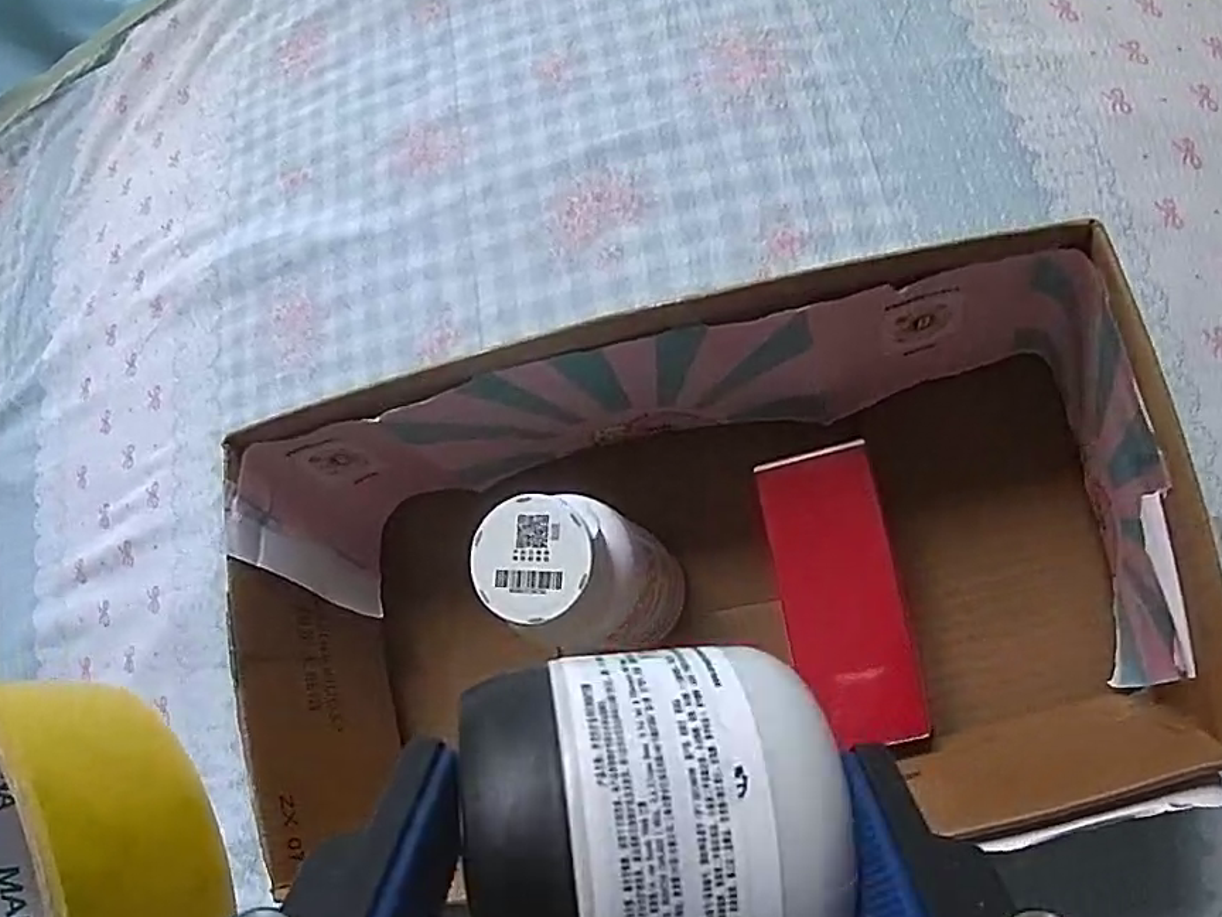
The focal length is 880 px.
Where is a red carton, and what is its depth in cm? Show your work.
Location: (838, 580)
Edges: (782, 620), (904, 588)
Apparent size = sqrt((904 - 782)**2 + (620 - 588)**2) = 126 px
Actual size ~ 4.0 cm
Depth = focal length * actual size / apparent size = 880 * 4.0 / 126 = 27.9 cm
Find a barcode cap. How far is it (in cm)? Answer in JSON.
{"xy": [560, 569], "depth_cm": 23.8}
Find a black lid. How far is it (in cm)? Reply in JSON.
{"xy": [528, 851], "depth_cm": 9.8}
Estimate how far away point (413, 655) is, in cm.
34.8
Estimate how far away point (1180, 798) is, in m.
0.187
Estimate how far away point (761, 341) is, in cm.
25.5
